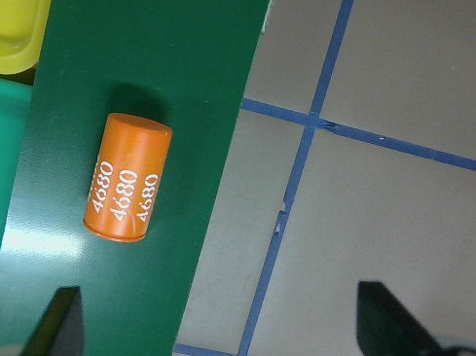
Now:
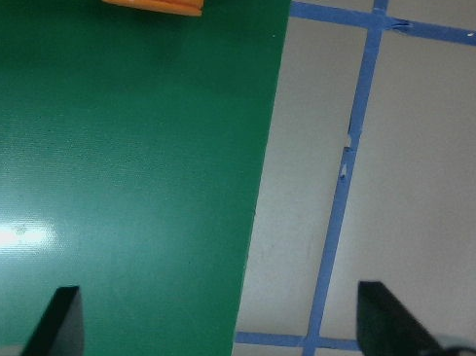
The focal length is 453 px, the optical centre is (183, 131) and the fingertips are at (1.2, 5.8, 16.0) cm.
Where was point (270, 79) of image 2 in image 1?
[217, 171]
